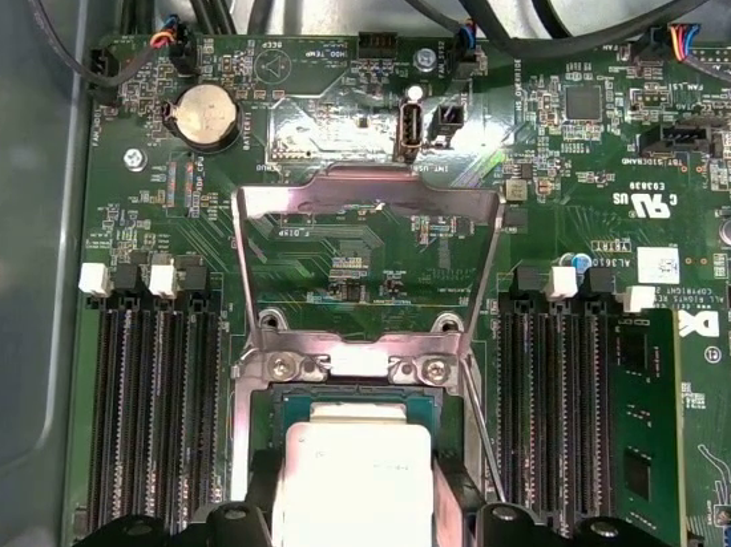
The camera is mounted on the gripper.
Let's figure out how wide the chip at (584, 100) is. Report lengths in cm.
1.1
